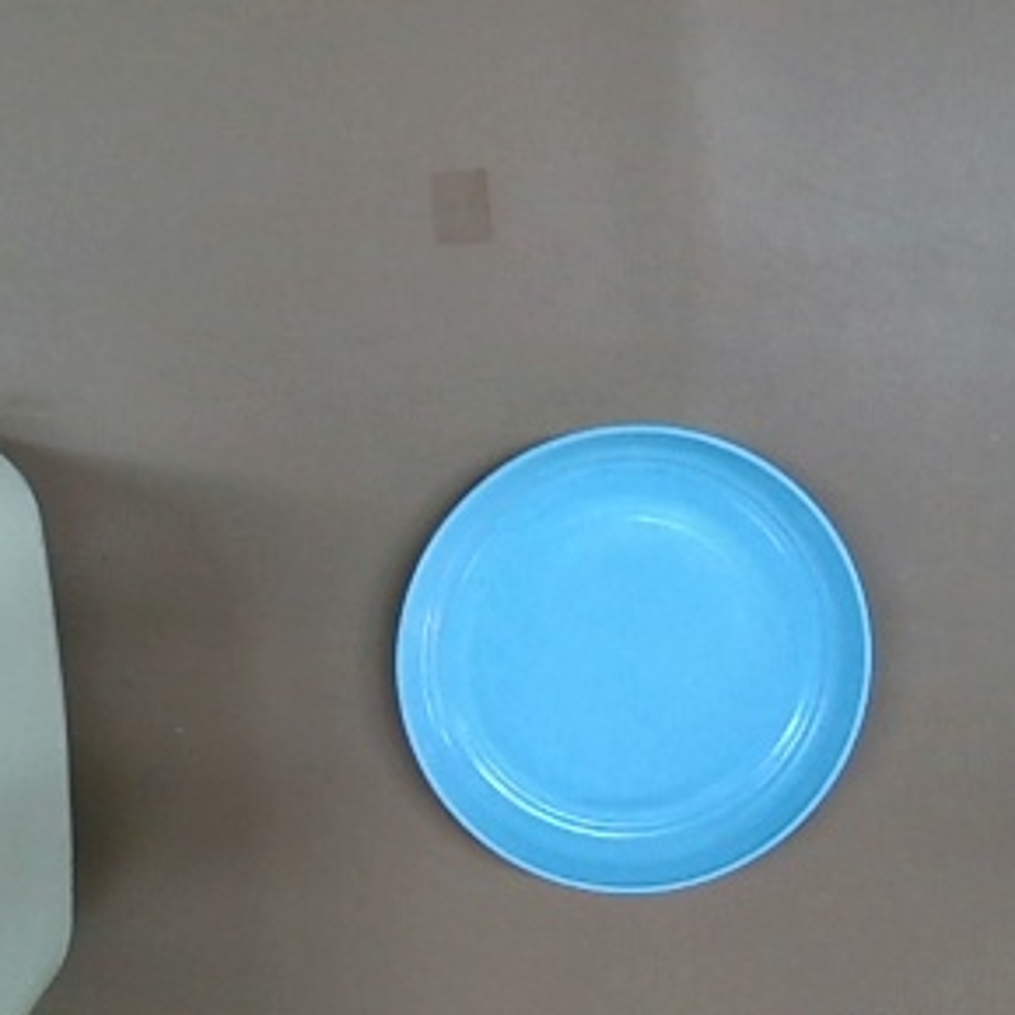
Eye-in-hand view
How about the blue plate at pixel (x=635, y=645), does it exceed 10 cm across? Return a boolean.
true
